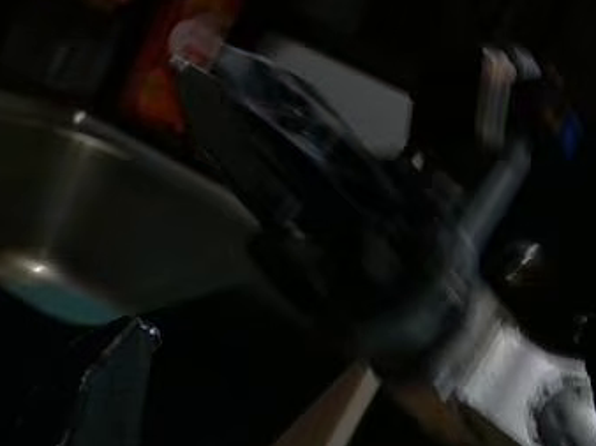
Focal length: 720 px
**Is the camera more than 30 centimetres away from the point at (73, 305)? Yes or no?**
yes

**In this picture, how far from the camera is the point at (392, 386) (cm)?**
The point at (392, 386) lies at roughly 26.4 centimetres from the camera.

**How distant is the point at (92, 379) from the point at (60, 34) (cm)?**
The point at (60, 34) and the point at (92, 379) are 79.6 centimetres apart.

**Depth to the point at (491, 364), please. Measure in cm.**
Looking through the camera, the point at (491, 364) is about 25.6 centimetres away.

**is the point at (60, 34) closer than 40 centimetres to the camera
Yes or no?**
no

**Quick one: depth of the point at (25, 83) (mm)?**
Measured from the camera, the point at (25, 83) is 778 millimetres away.

